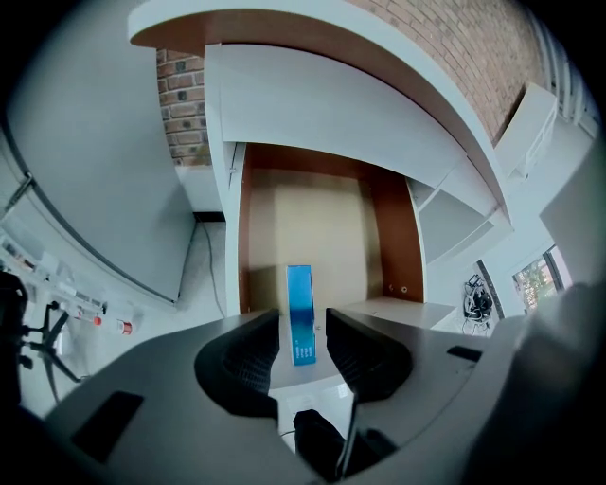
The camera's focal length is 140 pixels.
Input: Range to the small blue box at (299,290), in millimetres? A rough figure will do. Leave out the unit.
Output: 119
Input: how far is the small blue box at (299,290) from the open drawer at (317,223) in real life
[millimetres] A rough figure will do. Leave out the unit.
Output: 194
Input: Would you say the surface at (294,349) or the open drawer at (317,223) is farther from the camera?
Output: open drawer at (317,223)
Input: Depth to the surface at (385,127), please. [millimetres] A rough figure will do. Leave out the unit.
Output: 98
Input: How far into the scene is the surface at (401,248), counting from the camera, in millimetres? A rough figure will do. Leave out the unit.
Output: 260
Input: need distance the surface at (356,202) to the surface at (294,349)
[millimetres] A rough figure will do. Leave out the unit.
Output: 315
